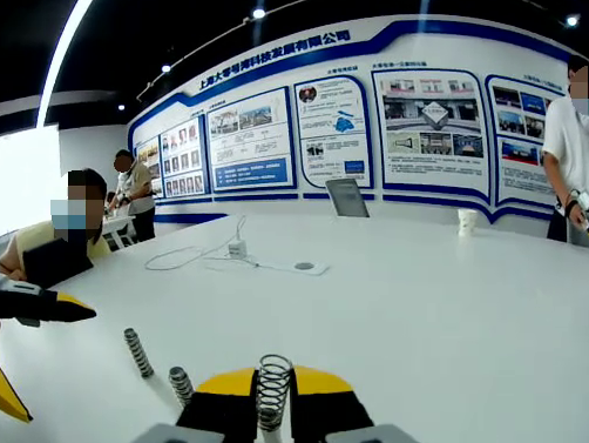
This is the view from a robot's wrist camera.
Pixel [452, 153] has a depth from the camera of 167 cm.
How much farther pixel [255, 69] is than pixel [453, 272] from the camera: 195 cm.
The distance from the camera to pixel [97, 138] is 336 cm.
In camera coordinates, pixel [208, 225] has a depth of 107 cm.
